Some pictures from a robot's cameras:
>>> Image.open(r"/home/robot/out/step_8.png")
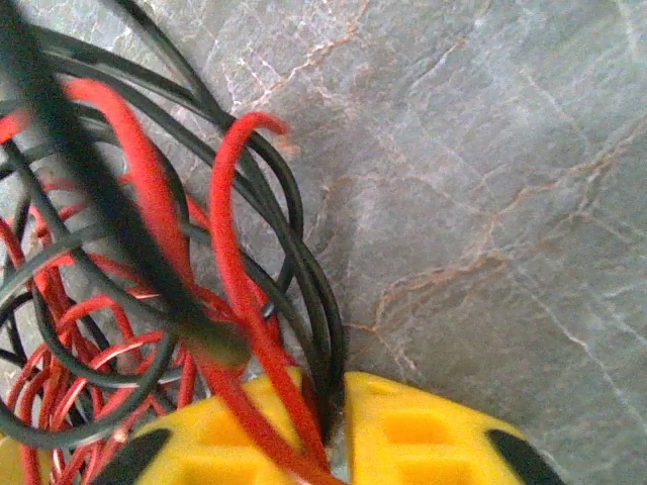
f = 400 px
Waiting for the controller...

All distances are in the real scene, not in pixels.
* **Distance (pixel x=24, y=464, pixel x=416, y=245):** 143 mm
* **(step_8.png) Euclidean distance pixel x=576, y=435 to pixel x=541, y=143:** 52 mm
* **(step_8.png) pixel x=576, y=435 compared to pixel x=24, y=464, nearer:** pixel x=576, y=435
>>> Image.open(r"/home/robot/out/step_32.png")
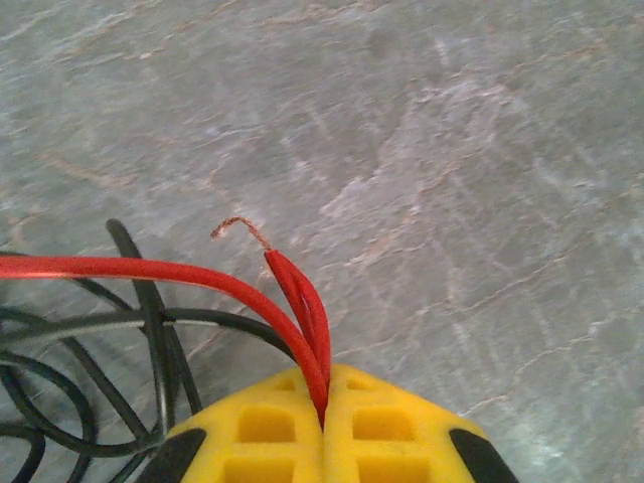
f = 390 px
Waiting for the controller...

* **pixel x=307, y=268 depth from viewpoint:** 140 mm
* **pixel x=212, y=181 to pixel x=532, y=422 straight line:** 148 mm
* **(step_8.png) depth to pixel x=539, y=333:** 71 mm
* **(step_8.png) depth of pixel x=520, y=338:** 72 mm
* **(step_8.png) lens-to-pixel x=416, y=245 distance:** 80 mm
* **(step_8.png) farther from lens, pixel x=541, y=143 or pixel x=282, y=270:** pixel x=282, y=270
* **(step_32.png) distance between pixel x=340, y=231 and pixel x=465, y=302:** 55 mm
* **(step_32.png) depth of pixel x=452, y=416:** 68 mm
